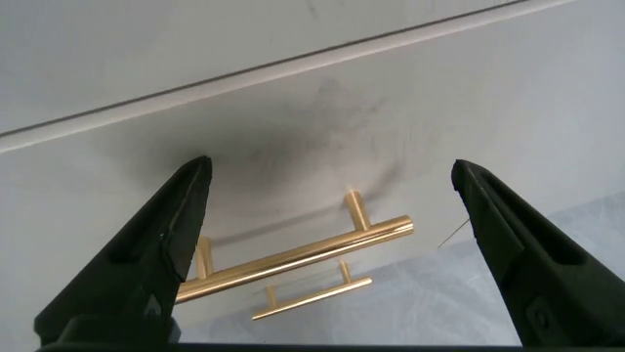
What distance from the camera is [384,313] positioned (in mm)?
600

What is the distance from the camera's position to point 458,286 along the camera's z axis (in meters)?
0.606

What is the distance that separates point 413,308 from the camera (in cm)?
59.8

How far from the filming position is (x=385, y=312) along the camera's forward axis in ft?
1.970

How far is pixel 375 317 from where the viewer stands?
1.962 feet

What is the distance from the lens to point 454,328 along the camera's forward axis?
573 millimetres

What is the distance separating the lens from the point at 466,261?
24.52 inches

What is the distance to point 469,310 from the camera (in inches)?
23.12

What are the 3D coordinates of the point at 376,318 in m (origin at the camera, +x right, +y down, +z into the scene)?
(0.125, 0.268, 0.598)

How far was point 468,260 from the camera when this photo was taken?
62.3 cm
